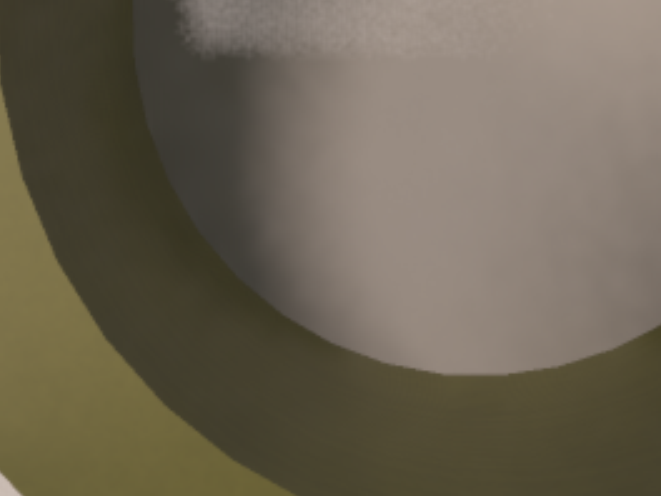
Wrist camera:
Along the viewing direction, how far away is the point at (542, 66)? Tell me briefly. I'd estimate 13.1cm.
Given the point at (436, 134) and the point at (141, 316), return the one closer to the camera. Tell me briefly. Looks like the point at (141, 316).
Please report the distance between the lens and the point at (386, 261). Tell me briefly. Its depth is about 13.6cm.
What distance is the point at (361, 38) from the camera at? Tell me briefly. It's about 13.2cm away.
is the point at (389, 31) further away than 6cm from cam
True or false? True.
